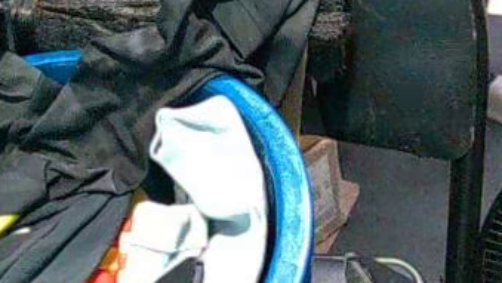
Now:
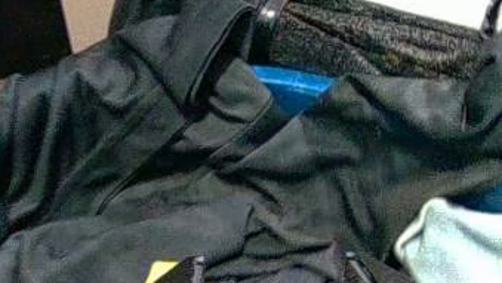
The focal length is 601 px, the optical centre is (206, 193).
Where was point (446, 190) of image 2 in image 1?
[167, 100]
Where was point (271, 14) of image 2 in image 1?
[29, 12]
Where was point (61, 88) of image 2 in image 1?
out of view
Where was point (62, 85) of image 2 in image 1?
out of view
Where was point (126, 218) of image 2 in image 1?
out of view
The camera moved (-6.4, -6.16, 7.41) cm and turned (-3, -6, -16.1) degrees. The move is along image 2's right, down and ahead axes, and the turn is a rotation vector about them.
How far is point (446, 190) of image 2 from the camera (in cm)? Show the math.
In image 1: (167, 100)
Lens distortion: small
Corrected for the turn = (167, 100) rotated by (3, 6, 16.1) degrees = (261, 69)
Shift in x = 261 - 446 = -185 px
Pixels from centre = 261 - 206 = 55 px
Depth = (focal length × move right - pixels from centre × move ahead) / shift = (601 × (-6.4) - 55 × 7.41) / (-185) = (-3846.4 - 407.55) / (-185) = -4253.95 / (-185) = 23.0 cm
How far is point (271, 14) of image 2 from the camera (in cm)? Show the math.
In image 1: (29, 12)
Lens distortion: small
Corrected for the turn = (29, 12) rotated by (3, 6, 16.1) degrees = (153, -52)
Shift in x = 153 - 271 = -118 px
Pixels from centre = 153 - 206 = -53 px
Depth = (focal length × move right - pixels from centre × move ahead) / shift = (601 × (-6.4) - (-53) × 7.41) / (-118) = (-3846.4 - (-392.73)) / (-118) = -3453.67 / (-118) = 29.3 cm
